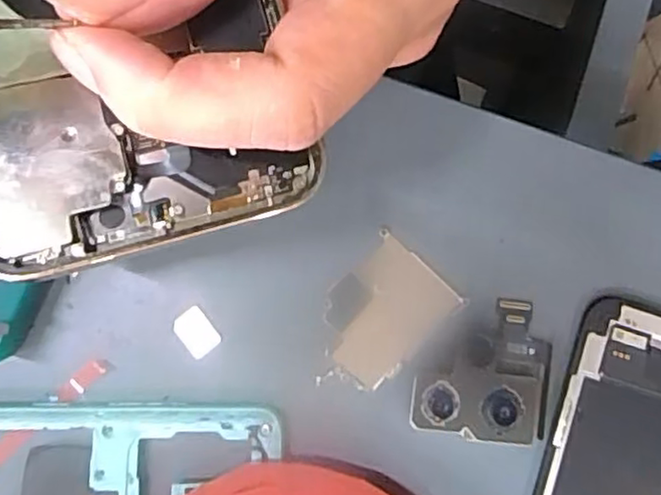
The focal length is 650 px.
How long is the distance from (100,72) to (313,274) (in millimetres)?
87

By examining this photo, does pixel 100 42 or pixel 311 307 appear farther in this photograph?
pixel 311 307

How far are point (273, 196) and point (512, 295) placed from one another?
0.267 feet

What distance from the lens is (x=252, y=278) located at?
18.8cm

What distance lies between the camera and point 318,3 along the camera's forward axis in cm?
12.5

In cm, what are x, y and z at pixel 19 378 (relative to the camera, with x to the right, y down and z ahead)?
(-8.6, 3.5, 18.9)

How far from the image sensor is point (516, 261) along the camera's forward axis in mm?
189

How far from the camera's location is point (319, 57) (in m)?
0.122

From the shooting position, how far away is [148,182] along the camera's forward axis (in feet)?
0.486

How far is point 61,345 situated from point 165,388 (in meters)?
0.032

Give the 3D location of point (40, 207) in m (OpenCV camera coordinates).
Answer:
(-0.062, -0.009, 0.140)

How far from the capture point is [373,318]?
189 millimetres

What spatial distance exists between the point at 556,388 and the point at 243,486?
0.297ft

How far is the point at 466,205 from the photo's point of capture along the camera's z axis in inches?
7.41

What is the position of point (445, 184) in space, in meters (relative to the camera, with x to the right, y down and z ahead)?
(0.034, -0.019, 0.187)

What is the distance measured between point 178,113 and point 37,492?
123 millimetres

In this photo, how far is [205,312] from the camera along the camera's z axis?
18.8 cm

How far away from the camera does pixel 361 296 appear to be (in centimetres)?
18.9

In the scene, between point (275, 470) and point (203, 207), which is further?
point (275, 470)

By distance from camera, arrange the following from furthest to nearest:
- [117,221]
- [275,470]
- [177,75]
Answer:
[275,470], [117,221], [177,75]

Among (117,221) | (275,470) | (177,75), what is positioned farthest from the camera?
(275,470)

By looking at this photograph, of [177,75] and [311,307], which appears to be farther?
[311,307]

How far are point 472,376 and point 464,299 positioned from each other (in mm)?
21
